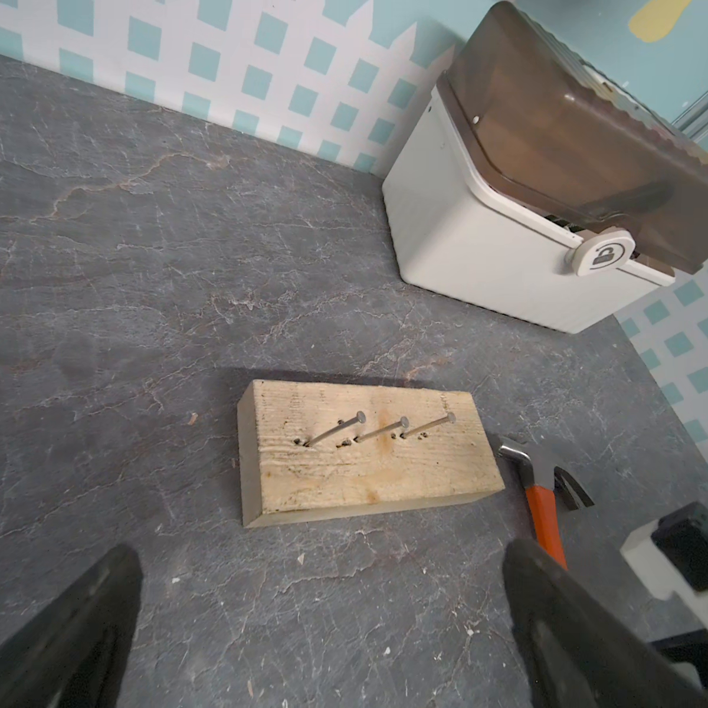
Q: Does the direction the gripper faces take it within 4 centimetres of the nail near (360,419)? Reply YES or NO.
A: NO
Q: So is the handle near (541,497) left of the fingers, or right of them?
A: right
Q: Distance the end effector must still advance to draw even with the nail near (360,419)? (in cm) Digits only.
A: 16.0
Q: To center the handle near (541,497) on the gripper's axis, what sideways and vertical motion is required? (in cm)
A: right: 19.9, down: 18.9
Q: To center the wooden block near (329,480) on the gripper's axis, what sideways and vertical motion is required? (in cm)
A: right: 0.6, down: 9.6
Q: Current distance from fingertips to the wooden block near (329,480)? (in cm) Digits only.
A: 15.6
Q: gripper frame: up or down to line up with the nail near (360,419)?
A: down
